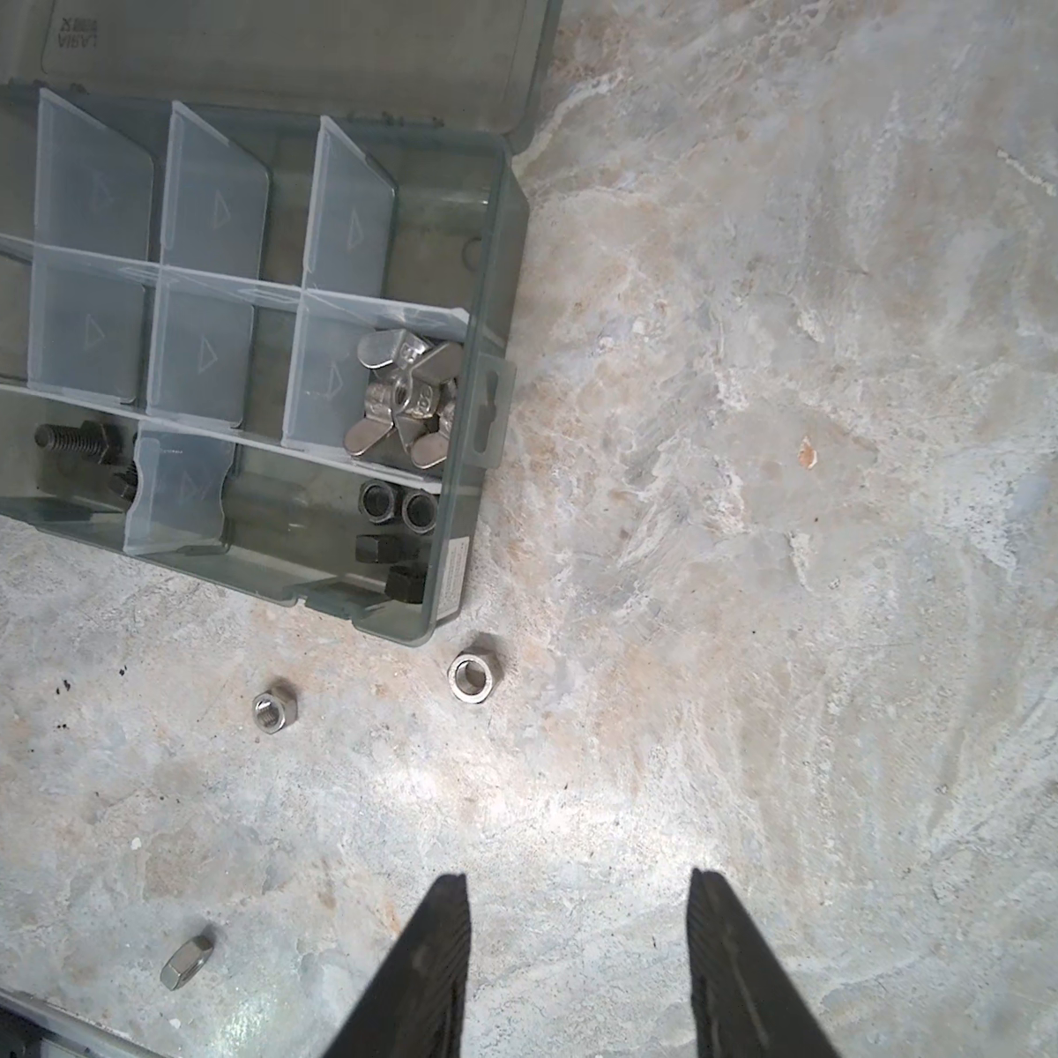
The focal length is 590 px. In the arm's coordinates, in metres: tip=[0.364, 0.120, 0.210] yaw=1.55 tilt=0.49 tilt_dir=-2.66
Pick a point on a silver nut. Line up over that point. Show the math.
Silver nut: pixel (190, 957)
Where the gripper would land: (670, 665)
Offset right in the image ≈ -0.279 m
Offset up in the image ≈ -0.173 m
Image right, in the arm's axes = (cos(yaw), sin(yaw)) = (cos(1.55), sin(1.55)) = (0.021, 1.000)
Image up, in the arm's axes = (-sin(yaw), cos(yaw)) = (-1.000, 0.021)
Move = offset right × image right + offset up × image up = -0.279 × (0.021, 1.000) + (-0.173) × (-1.000, 0.021) = (0.167, -0.283) m
Goal = tip + move = (0.364, 0.120) + (0.167, -0.283) = (0.531, -0.163) m
Distance to move = √(0.167² + (-0.283)²) = 0.329 m
Lined up to begin with (within 0.02 m)? 0.329 ≥ 0.02, so no
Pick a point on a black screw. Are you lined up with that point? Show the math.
Black screw: pixel (91, 438)
Where the gripper would land: (670, 665)
Offset right in the image ≈ -0.322 m
Offset up in the image ≈ 0.112 m
Image right, in the arm's axes = (cos(yaw), sin(yaw)) = (cos(1.55), sin(1.55)) = (0.021, 1.000)
Image up, in the arm's axes = (-sin(yaw), cos(yaw)) = (-1.000, 0.021)
Move = offset right × image right + offset up × image up = -0.322 × (0.021, 1.000) + 0.112 × (-1.000, 0.021) = (-0.119, -0.320) m
Goal = tip + move = (0.364, 0.120) + (-0.119, -0.320) = (0.245, -0.200) m
Distance to move = √((-0.119)² + (-0.320)²) = 0.341 m
Lined up (within 0.02 m)? 0.341 ≥ 0.02, so no
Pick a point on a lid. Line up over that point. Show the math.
Lid: pixel (414, 60)
Where the gripper would land: (670, 665)
Offset right in the image ≈ -0.122 m
Offset up in the image ≈ 0.273 m
Image right, in the arm's axes = (cos(yaw), sin(yaw)) = (cos(1.55), sin(1.55)) = (0.021, 1.000)
Image up, in the arm's axes = (-sin(yaw), cos(yaw)) = (-1.000, 0.021)
Move = offset right × image right + offset up × image up = -0.122 × (0.021, 1.000) + 0.273 × (-1.000, 0.021) = (-0.276, -0.116) m
Goal = tip + move = (0.364, 0.120) + (-0.276, -0.116) = (0.088, 0.004) m
Distance to move = √((-0.276)² + (-0.116)²) = 0.299 m
Lined up to begin with (within 0.02 m)? 0.299 ≥ 0.02, so no
